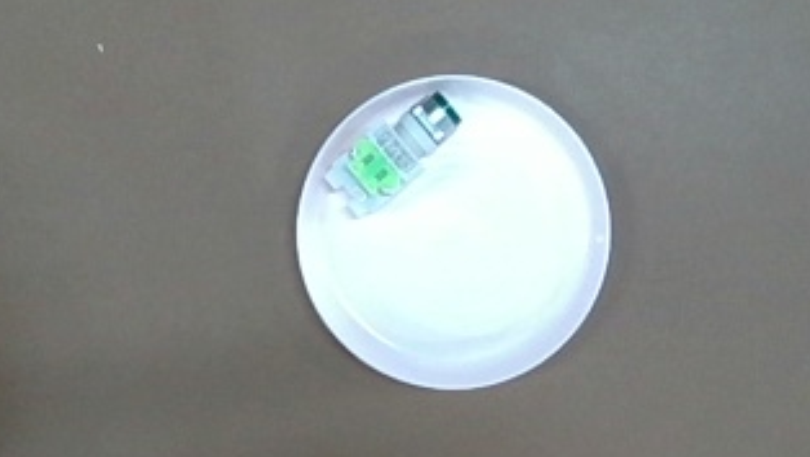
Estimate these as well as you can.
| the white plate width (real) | 18.5 cm |
